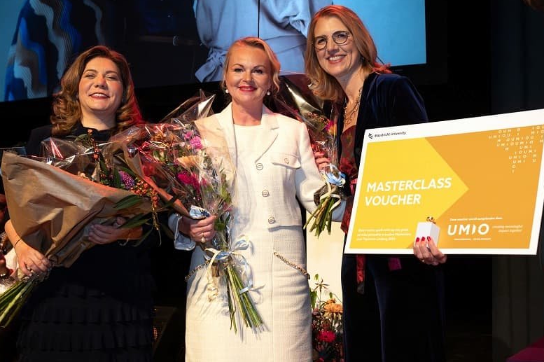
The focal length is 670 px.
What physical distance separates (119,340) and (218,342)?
0.33m

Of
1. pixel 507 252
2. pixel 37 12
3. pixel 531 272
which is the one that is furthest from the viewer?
pixel 37 12

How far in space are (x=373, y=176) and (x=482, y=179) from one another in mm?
339

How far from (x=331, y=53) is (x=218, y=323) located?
3.33ft

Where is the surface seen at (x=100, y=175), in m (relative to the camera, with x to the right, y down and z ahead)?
(-0.58, -0.02, 2.25)

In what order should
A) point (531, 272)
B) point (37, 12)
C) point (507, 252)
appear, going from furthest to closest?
point (37, 12) > point (531, 272) > point (507, 252)

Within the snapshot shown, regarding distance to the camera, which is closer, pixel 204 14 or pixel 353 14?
pixel 353 14

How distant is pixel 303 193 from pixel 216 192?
361mm

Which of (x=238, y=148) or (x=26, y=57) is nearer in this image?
(x=238, y=148)

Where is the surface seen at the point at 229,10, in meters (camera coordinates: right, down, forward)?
(-0.32, -1.28, 5.06)

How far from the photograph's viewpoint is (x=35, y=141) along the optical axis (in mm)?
2473

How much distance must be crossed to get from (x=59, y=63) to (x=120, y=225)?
392cm

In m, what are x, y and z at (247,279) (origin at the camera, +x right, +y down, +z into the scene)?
(-0.08, 0.33, 2.30)

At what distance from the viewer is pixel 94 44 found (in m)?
5.62

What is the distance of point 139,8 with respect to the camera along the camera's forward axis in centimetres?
542

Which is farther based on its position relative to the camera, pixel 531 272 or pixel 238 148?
pixel 531 272

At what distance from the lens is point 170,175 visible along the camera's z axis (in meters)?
2.25

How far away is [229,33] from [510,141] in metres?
3.51

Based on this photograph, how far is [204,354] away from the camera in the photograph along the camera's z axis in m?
2.28

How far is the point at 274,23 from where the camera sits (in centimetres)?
485

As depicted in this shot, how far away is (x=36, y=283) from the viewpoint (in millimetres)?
2313

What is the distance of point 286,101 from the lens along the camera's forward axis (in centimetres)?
256

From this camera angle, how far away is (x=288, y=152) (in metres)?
2.41
